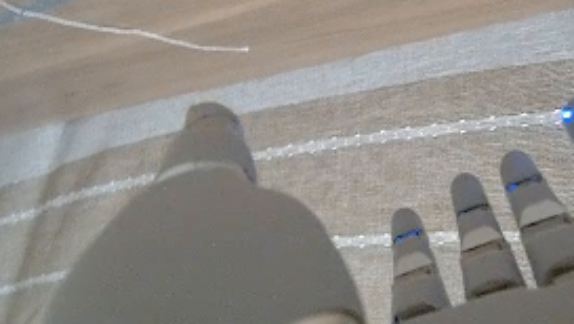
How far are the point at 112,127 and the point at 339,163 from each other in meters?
0.37

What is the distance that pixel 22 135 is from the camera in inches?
33.15

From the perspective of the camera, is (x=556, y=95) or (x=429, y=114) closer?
(x=556, y=95)

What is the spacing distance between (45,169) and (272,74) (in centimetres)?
44.2

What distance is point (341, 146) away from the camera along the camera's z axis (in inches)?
20.88

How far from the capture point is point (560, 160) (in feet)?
1.34

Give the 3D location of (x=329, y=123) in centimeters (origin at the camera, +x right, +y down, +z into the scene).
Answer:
(5.3, -4.1, 54.2)

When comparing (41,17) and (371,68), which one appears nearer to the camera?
(41,17)

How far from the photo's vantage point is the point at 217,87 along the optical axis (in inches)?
24.57

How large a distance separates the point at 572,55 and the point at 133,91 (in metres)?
0.52

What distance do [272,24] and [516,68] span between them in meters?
0.24

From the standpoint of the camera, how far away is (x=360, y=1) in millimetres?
406

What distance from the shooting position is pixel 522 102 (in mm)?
432

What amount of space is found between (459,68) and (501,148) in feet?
0.30

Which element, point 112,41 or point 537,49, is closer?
point 537,49

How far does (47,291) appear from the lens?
0.77 metres

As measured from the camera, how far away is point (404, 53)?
0.50m

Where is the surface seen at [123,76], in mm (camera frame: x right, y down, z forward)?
(-186, -91, 583)

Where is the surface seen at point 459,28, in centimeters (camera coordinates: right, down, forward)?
(17.9, -12.6, 46.2)

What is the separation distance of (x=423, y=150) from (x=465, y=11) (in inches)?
5.26

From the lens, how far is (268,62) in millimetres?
545
